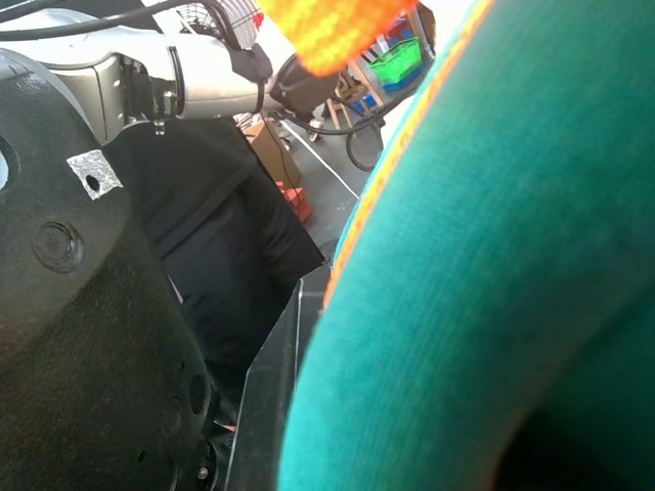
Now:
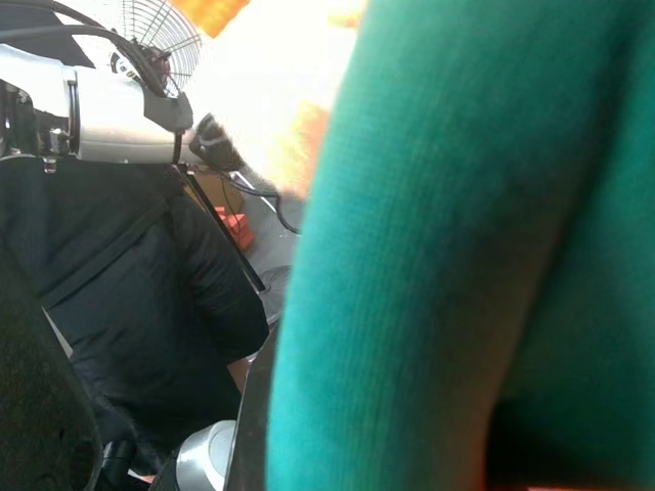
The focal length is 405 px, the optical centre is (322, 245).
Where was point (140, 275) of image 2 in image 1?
[219, 245]
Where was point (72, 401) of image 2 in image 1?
[187, 340]
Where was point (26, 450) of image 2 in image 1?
[161, 374]
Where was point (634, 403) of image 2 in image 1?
out of view
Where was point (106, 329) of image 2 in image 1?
[190, 294]
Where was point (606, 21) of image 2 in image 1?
out of view
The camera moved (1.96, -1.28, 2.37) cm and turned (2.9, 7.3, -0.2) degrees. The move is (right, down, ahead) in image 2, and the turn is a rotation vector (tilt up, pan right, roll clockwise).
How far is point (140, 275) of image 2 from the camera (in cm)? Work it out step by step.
Match in image 1: (219, 245)
Lens distortion: small
With the camera's turn undone = (219, 245) rotated by (-2.9, -7.3, 0.2) degrees = (162, 266)
Parallax in x = 162 − 140 = 22 px
Pixels from centre = 162 − 322 = -160 px
Depth = (focal length × move right − pixels from centre × move ahead) / parallax = (405 × 1.96 − (-160) × 2.37) / 22 = (793.8 − (-379.2)) / 22 = 1173 / 22 = 53.3 cm
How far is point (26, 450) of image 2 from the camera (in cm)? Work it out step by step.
Match in image 1: (161, 374)
Lens distortion: small
With the camera's turn undone = (161, 374) rotated by (-2.9, -7.3, 0.2) degrees = (93, 405)
Parallax in x = 93 − 26 = 67 px
Pixels from centre = 93 − 322 = -229 px
Depth = (focal length × move right − pixels from centre × move ahead) / parallax = (405 × 1.96 − (-229) × 2.37) / 67 = (793.8 − (-542.73)) / 67 = 1336.53 / 67 = 19.9 cm
